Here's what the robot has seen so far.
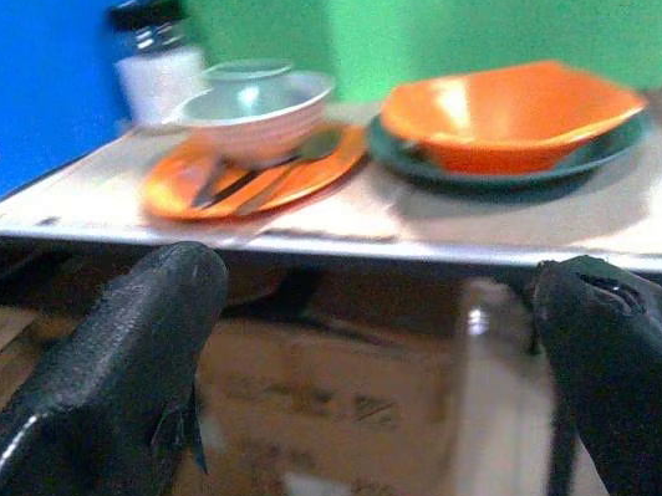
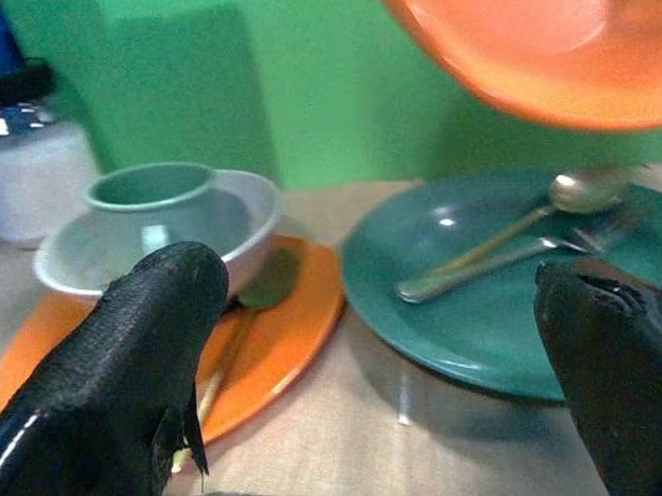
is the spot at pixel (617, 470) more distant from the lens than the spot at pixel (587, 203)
No
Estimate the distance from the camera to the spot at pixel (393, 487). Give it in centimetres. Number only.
21.6
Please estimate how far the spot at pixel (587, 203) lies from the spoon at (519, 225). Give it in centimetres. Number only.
4.3
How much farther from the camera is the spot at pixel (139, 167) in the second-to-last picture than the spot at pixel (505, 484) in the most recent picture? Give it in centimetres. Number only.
32.3
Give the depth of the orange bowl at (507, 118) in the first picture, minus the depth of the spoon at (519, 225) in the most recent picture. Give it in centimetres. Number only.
11.0
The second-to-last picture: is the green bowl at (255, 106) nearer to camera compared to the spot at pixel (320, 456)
Yes
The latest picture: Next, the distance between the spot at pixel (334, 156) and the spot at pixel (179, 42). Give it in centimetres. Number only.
16.2
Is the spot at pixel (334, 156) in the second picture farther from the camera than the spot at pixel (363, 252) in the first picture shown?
Yes
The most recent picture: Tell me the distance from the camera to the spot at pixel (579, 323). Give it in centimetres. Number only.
8.4
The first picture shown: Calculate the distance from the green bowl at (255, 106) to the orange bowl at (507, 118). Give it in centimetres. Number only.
21.9
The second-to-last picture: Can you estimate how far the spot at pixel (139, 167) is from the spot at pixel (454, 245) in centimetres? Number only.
35.9
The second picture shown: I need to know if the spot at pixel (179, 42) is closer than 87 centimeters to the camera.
Yes
